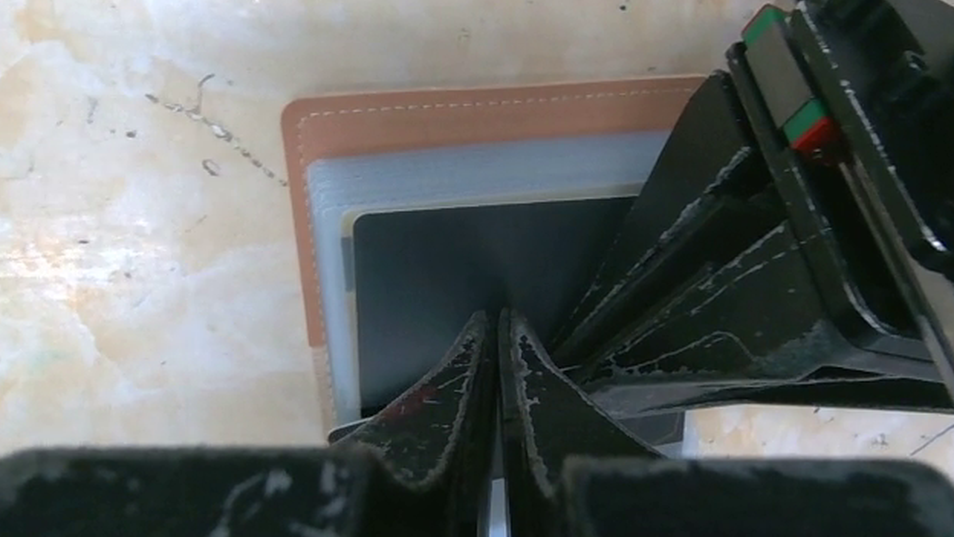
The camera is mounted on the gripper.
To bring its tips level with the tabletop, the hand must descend 0.02 m.
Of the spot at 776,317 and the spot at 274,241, the spot at 274,241 is lower.
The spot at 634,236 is 0.04 m above the tabletop.
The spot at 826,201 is 0.08 m above the tabletop.
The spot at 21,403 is 0.00 m above the tabletop.
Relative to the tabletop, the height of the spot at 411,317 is 0.02 m.
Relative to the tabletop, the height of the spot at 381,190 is 0.02 m.
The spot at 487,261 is 0.02 m above the tabletop.
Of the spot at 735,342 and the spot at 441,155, the spot at 735,342 is higher.
